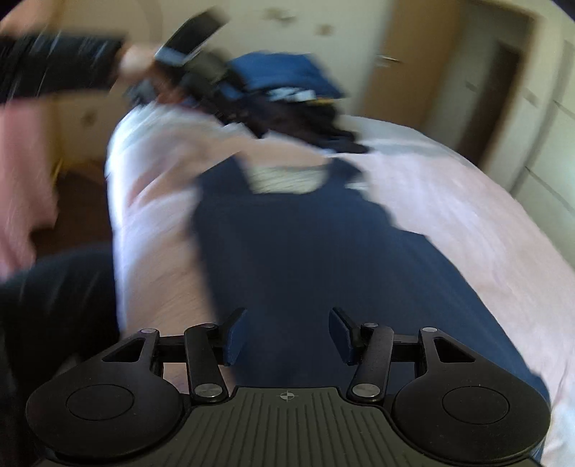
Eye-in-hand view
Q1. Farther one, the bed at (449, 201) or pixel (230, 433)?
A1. The bed at (449, 201).

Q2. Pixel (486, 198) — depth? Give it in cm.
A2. About 76.5 centimeters.

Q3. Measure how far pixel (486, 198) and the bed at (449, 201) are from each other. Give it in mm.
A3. About 306 millimeters.

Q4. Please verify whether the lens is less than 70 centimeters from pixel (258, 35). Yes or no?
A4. No.

